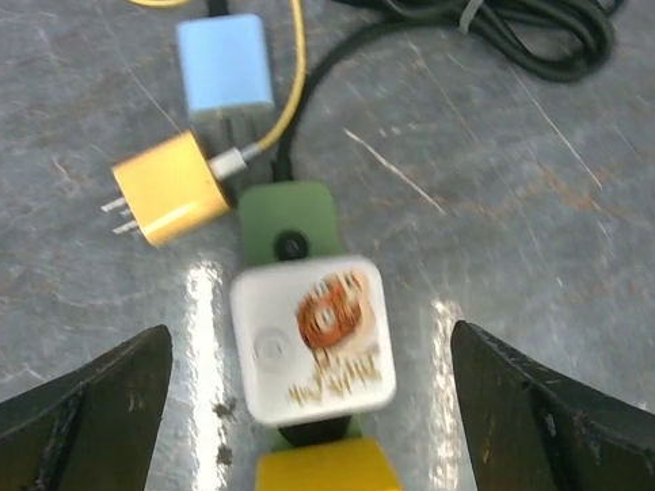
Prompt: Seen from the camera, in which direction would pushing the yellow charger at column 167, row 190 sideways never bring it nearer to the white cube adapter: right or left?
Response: left

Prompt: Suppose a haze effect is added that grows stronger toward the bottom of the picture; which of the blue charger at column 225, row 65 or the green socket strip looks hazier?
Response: the green socket strip

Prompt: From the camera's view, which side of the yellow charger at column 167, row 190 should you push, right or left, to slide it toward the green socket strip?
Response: left

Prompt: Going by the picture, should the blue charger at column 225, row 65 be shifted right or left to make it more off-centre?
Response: left

